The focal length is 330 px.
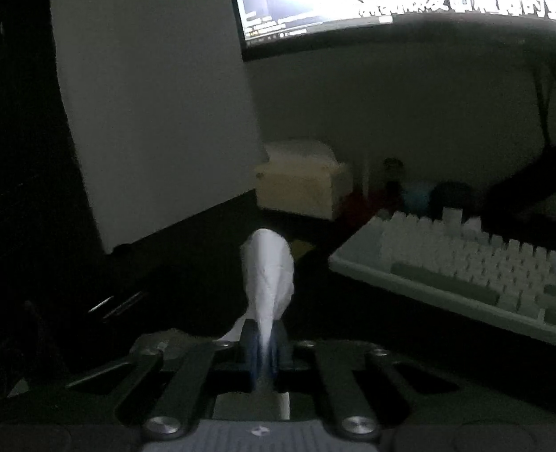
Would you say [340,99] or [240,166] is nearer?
[340,99]

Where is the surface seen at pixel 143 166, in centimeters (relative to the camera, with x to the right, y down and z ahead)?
(-47.9, -21.9, 111.5)

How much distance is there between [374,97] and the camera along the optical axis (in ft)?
1.806

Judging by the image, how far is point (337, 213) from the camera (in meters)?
0.503

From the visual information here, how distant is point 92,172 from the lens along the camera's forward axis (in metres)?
1.064

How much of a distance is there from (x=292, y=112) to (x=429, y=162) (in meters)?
0.306

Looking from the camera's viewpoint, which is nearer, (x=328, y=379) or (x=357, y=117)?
(x=328, y=379)

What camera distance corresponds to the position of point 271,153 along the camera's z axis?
1.876 ft

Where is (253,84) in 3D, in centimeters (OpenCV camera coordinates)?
(-5.3, -32.8, 72.2)

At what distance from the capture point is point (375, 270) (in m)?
0.334

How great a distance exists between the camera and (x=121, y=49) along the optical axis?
97.6 cm

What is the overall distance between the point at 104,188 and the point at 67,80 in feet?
1.417

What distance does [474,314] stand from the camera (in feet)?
0.861

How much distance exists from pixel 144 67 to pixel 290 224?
0.817 meters

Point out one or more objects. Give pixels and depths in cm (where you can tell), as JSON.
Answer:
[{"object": "beige box", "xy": [299, 182], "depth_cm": 50.5}, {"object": "tall white panel", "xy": [151, 106], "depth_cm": 98.7}, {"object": "white keyboard", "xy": [485, 272], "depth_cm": 29.3}, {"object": "twisted white tissue", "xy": [267, 263]}]

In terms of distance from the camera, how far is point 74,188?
104.1cm

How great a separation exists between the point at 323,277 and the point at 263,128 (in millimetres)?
487

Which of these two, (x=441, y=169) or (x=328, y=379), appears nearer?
(x=328, y=379)
